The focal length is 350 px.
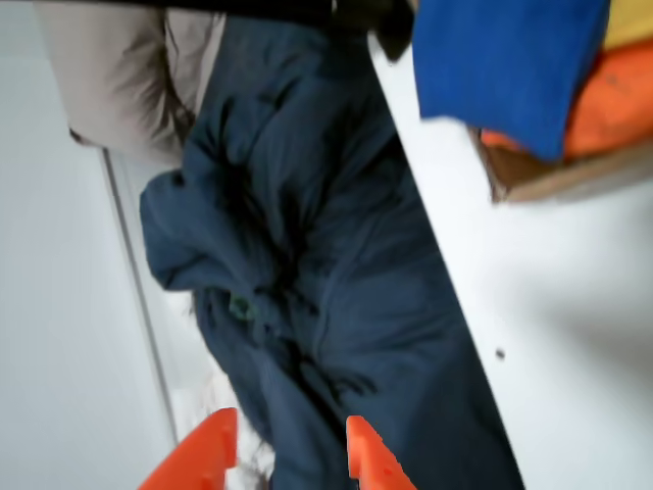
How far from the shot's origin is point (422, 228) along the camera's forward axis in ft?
1.33

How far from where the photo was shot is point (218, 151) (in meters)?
0.61

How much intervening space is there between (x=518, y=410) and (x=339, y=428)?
11.48 inches

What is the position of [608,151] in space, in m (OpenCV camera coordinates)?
(0.102, -0.035, 0.126)

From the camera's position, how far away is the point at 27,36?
851 millimetres

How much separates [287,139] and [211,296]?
0.48 m

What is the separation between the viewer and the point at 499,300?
0.929 ft

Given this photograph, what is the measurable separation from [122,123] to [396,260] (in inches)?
29.61

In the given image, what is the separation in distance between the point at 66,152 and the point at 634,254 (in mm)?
1098

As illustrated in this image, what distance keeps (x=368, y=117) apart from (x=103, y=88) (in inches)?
25.27

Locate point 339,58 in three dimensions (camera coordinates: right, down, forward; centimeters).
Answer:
(1.9, -25.5, 47.2)

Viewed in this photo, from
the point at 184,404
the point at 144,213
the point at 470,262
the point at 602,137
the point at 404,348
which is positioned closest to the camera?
the point at 602,137

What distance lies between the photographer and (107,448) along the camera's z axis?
90.3 centimetres

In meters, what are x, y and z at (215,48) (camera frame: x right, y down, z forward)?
(-0.221, -0.410, 0.722)

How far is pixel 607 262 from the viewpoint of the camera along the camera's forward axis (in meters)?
0.21

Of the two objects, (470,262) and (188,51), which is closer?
(470,262)

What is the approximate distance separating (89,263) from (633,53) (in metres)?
1.06

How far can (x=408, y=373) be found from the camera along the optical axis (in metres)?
0.42

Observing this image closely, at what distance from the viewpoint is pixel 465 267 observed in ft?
0.99

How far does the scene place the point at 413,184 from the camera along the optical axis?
42.8cm

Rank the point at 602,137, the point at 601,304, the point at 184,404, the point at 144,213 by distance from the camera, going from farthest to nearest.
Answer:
the point at 184,404
the point at 144,213
the point at 601,304
the point at 602,137

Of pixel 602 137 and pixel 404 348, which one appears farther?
pixel 404 348
